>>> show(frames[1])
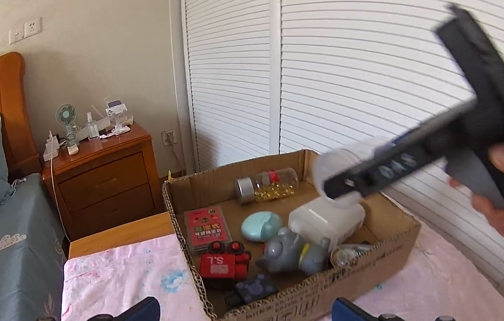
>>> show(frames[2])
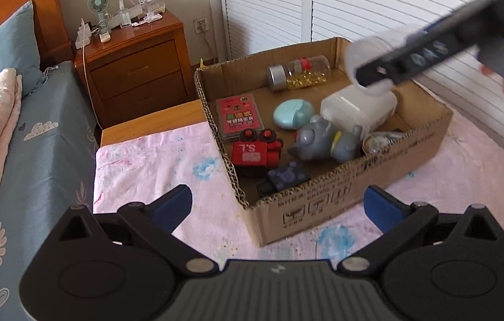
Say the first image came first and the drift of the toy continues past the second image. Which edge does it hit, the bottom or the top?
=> the top
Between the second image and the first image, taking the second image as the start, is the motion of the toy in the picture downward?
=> yes
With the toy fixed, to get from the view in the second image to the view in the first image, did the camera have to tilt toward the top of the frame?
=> yes
